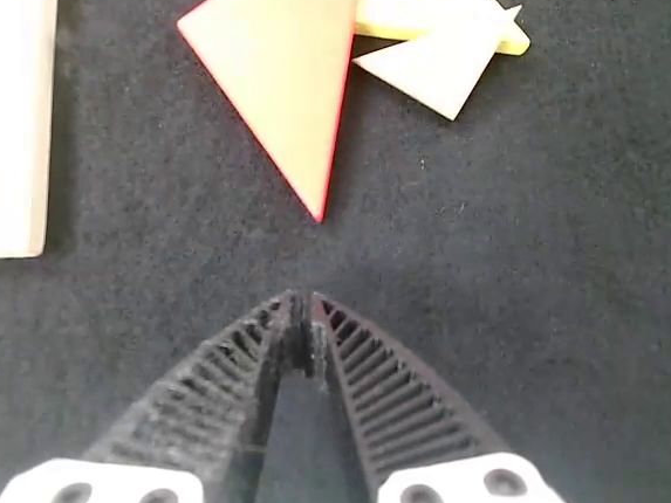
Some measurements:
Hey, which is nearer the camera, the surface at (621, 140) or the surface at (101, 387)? the surface at (101, 387)
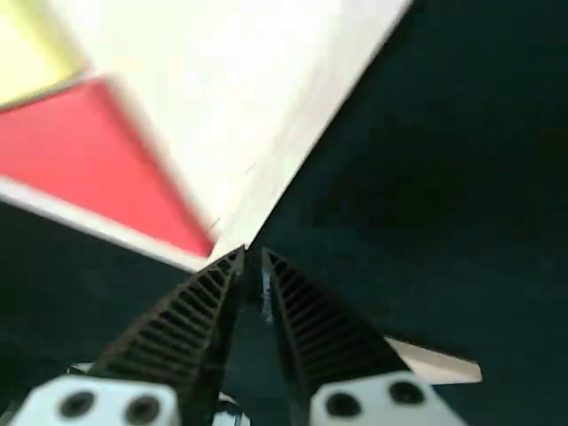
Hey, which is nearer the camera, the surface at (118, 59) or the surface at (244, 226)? the surface at (118, 59)
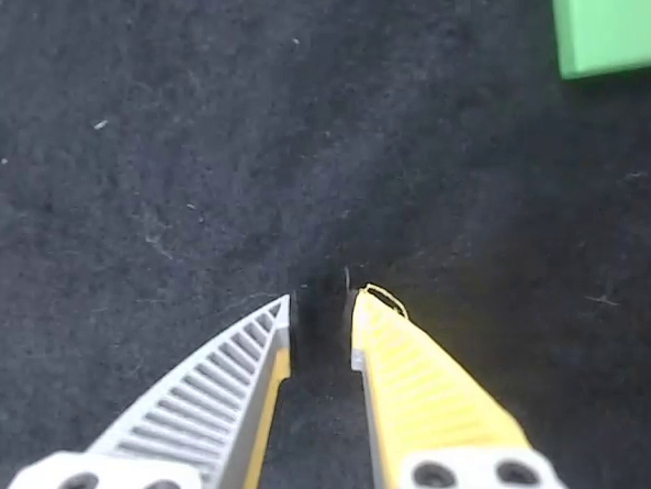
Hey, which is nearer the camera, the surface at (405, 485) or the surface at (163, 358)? the surface at (405, 485)
